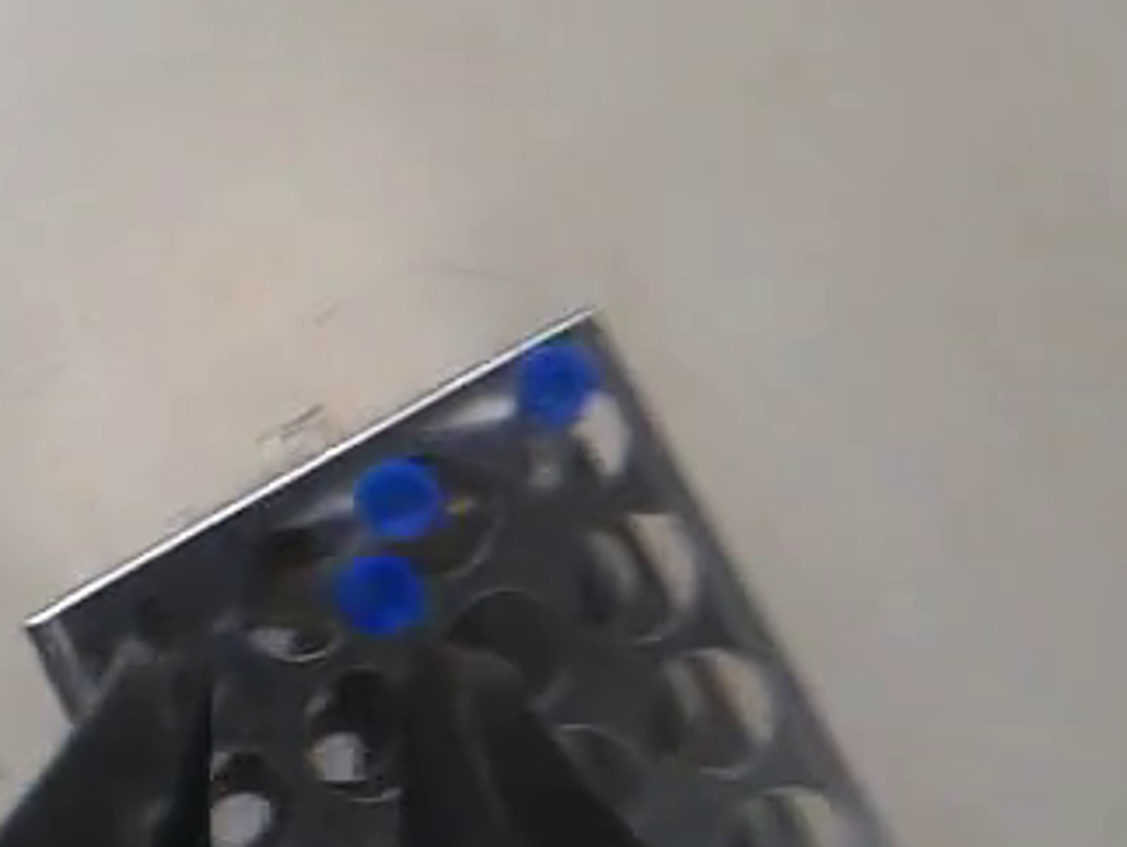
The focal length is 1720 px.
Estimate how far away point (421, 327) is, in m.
0.387
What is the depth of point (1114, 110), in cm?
40.9
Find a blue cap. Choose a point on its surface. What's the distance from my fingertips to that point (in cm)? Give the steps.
Where the fingertips would meet: pixel (312, 776), depth ~ 12.0 cm
Blue cap: pixel (376, 589), depth ~ 29.3 cm
Forward = object depth - fingertip depth = 29.3 - 12.0 = 17.3 cm
Right of the fingertips ~ 1.0 cm
Down from the fingertips ~ 1.4 cm
Total distance = sqrt(forward**2 + right**2 + down**2) = sqrt(17.3**2 + 1.0**2 + 1.4**2) = 17.4 cm
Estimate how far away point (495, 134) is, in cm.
39.4
